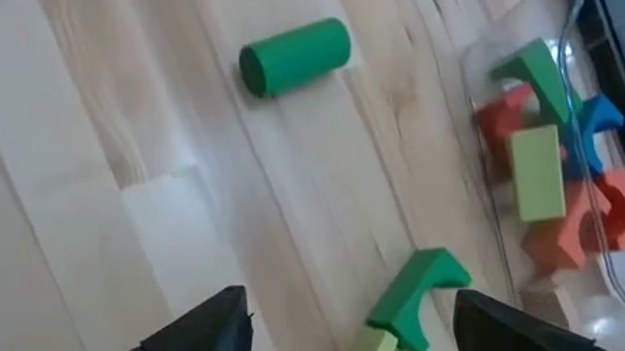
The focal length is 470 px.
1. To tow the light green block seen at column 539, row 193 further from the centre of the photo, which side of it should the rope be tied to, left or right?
Right
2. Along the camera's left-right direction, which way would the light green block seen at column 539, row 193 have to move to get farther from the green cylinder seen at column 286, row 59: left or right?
Right
